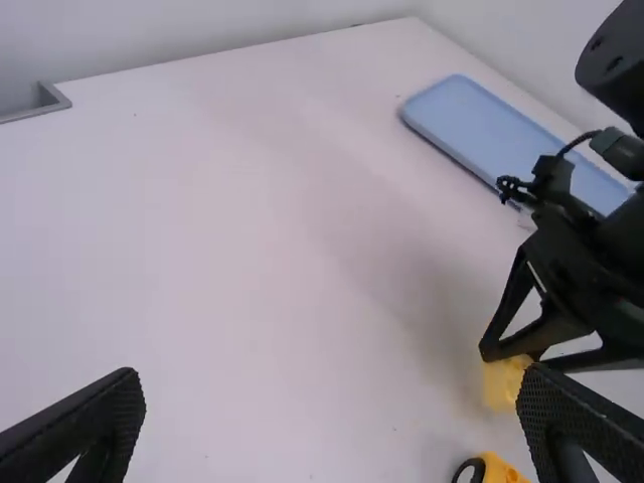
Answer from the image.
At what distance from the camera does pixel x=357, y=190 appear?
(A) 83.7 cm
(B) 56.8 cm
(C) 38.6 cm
C
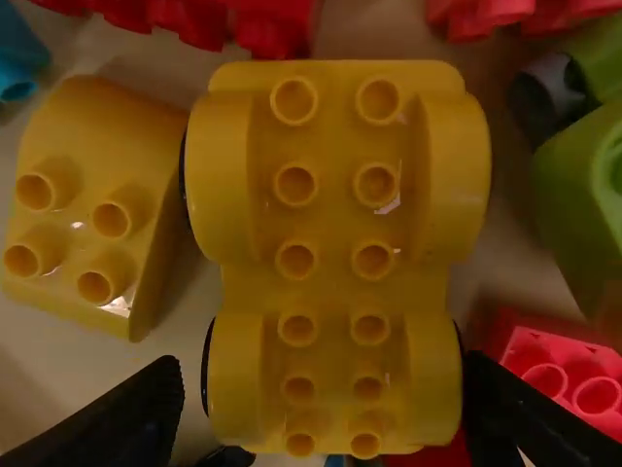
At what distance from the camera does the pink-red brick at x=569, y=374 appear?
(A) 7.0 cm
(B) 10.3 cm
B
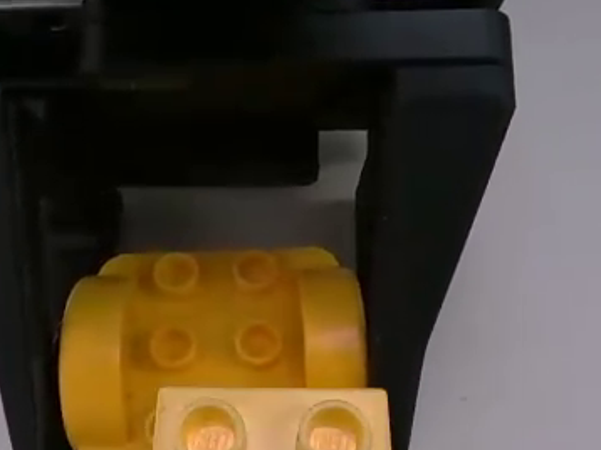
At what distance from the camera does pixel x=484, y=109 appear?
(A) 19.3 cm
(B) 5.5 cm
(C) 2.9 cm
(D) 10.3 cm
D
